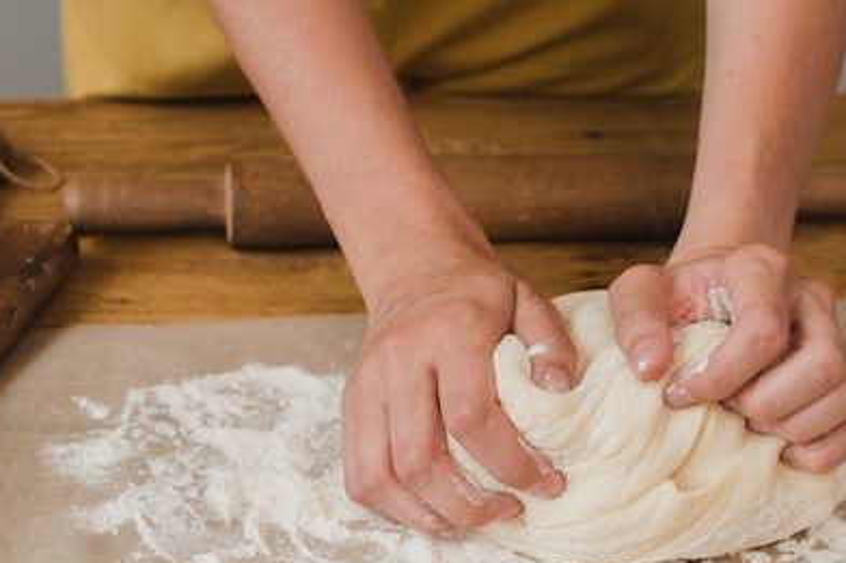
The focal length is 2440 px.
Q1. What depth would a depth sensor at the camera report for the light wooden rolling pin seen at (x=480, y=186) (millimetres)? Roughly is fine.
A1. 1268

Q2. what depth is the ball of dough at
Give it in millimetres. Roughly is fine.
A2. 1034

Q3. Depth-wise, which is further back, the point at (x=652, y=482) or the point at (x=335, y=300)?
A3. point at (x=335, y=300)

